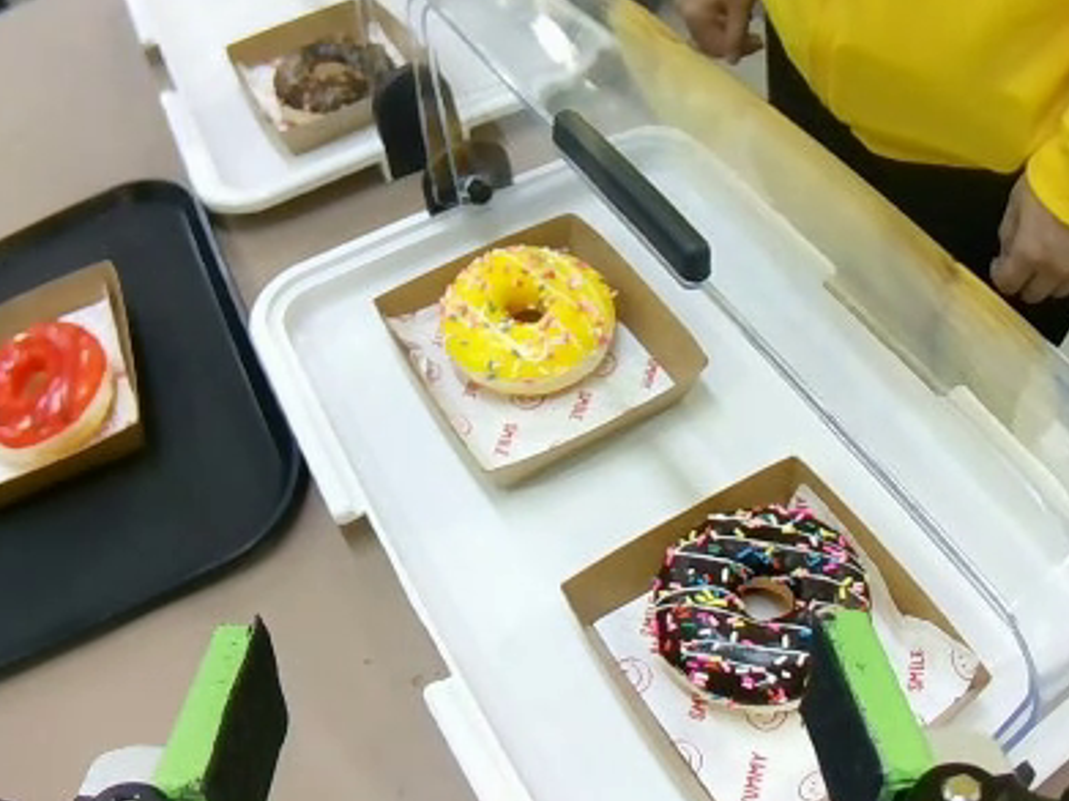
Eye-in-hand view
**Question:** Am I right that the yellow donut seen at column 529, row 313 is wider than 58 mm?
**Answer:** Yes.

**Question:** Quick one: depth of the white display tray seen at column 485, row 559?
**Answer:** Approximately 46.0 cm.

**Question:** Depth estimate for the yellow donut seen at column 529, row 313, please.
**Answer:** Roughly 53.1 cm.

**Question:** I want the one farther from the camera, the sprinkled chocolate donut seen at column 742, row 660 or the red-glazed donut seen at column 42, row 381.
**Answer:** the red-glazed donut

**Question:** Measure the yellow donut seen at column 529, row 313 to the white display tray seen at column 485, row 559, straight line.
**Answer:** That's roughly 13.9 cm.

